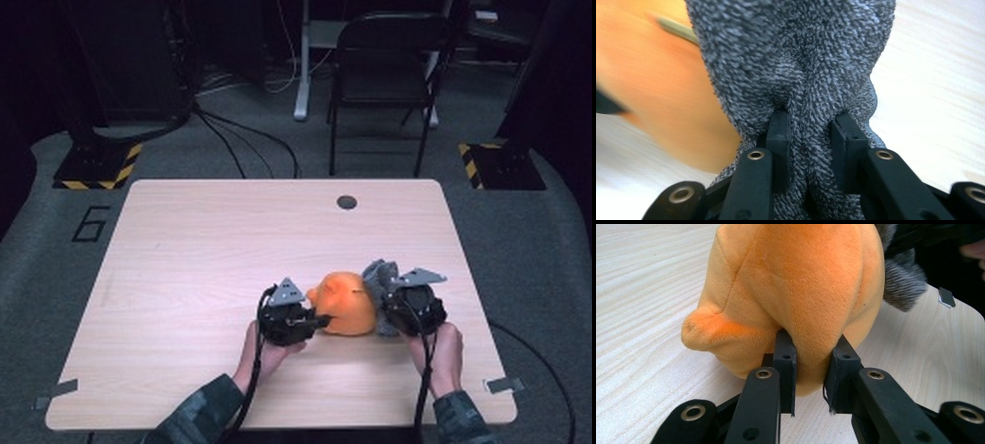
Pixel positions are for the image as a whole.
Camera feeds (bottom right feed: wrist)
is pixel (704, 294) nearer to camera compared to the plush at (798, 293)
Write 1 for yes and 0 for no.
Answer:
0
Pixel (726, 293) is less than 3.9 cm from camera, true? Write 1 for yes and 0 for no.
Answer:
0
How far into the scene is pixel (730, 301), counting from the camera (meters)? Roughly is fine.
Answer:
About 0.09 m.
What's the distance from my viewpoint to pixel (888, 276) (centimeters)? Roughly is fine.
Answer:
About 16 cm.
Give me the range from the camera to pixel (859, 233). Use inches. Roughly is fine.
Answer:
About 3 in.
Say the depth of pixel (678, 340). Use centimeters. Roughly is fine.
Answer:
About 17 cm.
